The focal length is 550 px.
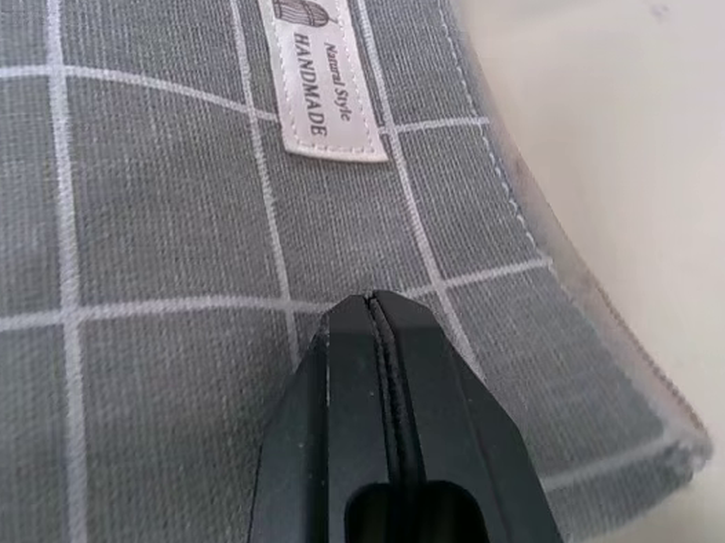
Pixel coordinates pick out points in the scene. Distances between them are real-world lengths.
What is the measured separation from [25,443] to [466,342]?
71mm

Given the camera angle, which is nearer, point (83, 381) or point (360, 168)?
point (83, 381)

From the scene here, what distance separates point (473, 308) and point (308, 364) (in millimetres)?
43

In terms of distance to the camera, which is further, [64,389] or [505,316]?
[505,316]

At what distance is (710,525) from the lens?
9.7cm

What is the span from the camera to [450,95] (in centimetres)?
12.5

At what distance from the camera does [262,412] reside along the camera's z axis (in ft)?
0.28

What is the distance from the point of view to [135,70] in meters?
0.10

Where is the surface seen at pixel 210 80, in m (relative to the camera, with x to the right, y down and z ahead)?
(-0.029, -0.037, 0.104)

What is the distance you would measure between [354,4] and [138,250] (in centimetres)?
8.2

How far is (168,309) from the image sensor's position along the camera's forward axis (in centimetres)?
8.4

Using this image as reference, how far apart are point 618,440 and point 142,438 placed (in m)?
0.08

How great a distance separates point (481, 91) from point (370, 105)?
0.03 meters

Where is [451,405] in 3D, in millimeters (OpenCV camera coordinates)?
(11, 16, 67)

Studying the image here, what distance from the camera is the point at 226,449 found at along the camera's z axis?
7.9 centimetres

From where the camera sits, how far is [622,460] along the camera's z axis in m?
0.09

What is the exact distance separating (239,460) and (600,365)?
2.66 inches

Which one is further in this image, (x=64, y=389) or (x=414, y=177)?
(x=414, y=177)

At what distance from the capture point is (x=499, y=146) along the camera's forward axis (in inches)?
4.87

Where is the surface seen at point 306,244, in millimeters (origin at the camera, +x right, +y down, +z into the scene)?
(-10, -5, 102)

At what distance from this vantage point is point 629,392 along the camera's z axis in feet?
0.33
